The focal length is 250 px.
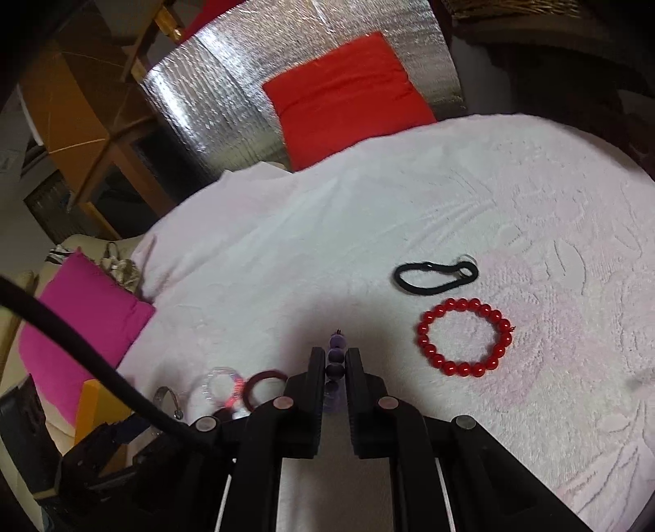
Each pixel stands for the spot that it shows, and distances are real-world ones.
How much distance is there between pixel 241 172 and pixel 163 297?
1.098ft

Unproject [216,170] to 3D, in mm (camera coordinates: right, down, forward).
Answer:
(-451, -462, 837)

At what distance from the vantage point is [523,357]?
4.77 inches

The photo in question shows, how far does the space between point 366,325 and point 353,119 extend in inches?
21.73

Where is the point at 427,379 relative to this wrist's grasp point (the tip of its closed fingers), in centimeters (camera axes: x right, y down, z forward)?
(6.0, 2.2, 1.7)

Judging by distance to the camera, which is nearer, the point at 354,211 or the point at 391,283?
the point at 391,283

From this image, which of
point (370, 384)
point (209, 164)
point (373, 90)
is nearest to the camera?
point (370, 384)

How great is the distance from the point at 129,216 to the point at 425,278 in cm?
105.5

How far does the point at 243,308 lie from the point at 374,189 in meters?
0.228

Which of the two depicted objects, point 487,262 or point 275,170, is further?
point 275,170

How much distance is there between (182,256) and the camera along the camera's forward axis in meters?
0.475

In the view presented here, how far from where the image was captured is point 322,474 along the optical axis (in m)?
0.134

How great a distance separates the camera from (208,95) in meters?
0.594

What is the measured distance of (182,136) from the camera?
702 mm

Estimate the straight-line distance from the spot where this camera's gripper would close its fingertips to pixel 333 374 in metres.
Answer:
0.019

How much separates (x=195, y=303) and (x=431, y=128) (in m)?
0.543

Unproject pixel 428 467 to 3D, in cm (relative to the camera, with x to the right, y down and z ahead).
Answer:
(2.3, 4.4, 4.7)

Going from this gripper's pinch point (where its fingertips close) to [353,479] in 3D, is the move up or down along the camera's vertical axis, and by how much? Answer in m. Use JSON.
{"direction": "down", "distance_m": 0.083}

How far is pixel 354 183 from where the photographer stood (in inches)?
13.97

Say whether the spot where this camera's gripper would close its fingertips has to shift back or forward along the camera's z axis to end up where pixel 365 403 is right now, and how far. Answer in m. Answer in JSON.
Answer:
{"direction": "back", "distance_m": 0.053}

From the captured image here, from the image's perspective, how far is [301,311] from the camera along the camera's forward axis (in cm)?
23.3

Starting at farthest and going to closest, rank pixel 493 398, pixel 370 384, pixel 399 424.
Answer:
1. pixel 493 398
2. pixel 370 384
3. pixel 399 424

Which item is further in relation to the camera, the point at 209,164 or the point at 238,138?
the point at 209,164

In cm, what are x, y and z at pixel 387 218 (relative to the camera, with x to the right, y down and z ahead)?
(6.1, -7.6, 26.3)

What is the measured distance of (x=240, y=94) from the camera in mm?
612

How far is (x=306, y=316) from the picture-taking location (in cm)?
22.6

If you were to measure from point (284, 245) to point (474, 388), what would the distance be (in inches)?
10.66
